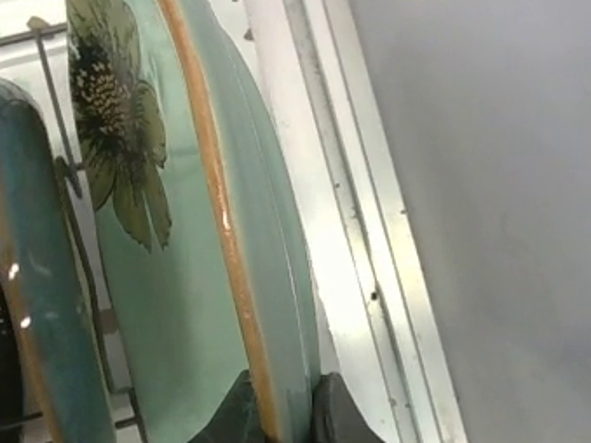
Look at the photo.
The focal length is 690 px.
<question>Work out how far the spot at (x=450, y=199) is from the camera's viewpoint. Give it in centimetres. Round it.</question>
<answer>That's 30 centimetres.</answer>
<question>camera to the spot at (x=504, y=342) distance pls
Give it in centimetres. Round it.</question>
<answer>Approximately 27 centimetres.</answer>
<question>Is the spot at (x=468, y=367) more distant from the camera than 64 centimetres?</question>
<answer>No.</answer>
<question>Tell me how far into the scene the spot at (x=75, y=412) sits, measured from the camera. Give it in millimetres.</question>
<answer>It's 181 millimetres away.</answer>
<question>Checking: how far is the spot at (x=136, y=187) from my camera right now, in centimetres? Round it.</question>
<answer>Around 23 centimetres.</answer>
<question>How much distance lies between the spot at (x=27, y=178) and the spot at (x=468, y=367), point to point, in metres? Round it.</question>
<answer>Roughly 0.21 metres.</answer>
